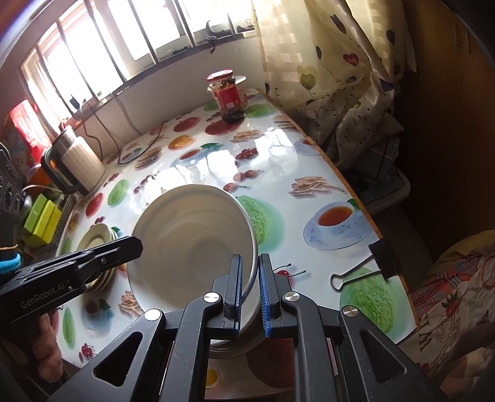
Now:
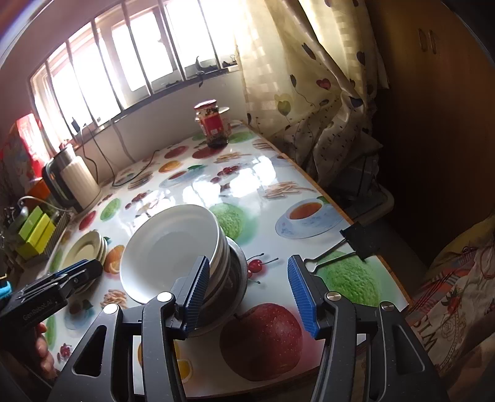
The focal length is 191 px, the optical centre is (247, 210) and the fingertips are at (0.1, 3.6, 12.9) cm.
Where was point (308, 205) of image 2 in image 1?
[338, 209]
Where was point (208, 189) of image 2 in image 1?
[226, 175]
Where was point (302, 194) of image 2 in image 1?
[332, 195]
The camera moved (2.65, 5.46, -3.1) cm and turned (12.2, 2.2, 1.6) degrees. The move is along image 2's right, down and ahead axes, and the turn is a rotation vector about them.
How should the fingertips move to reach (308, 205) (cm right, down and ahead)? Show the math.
Same point in image 1: (338, 209)
Lens distortion: small
Without the rotation = (338, 209) rotated by (-12.2, -2.2, -1.6) degrees = (331, 247)
Shift in y = 247 - 205 = 42 px
Pixels from centre = 247 - 210 = 37 px
Depth = (focal length * move down - pixels from centre * move ahead) / shift = (191 * 5.46 - 37 * (-3.1)) / 42 = (1042.86 - (-114.7)) / 42 = 1157.56 / 42 = 27.6 cm
Right of the camera ≈ 9.2 cm
Down from the camera ≈ -0.7 cm
From the fingertips = (right, down, depth) - fingertips = (9.2, -0.7, 27.6) - (0.1, 3.6, 12.9) = (9.1, -4.3, 14.7) cm
Between the fingers? no
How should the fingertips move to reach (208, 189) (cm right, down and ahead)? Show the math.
Same point in image 1: (226, 175)
Lens distortion: small
Without the rotation = (226, 175) rotated by (-12.2, -2.2, -1.6) degrees = (219, 217)
Shift in y = 217 - 189 = 28 px
Pixels from centre = 217 - 210 = 7 px
Depth = (focal length * move down - pixels from centre * move ahead) / shift = (191 * 5.46 - 7 * (-3.1)) / 28 = (1042.86 - (-21.7)) / 28 = 1064.56 / 28 = 38.0 cm
Right of the camera ≈ -7.9 cm
Down from the camera ≈ -4.3 cm
From the fingertips = (right, down, depth) - fingertips = (-7.9, -4.3, 38.0) - (0.1, 3.6, 12.9) = (-8.0, -7.9, 25.1) cm
Between the fingers? no
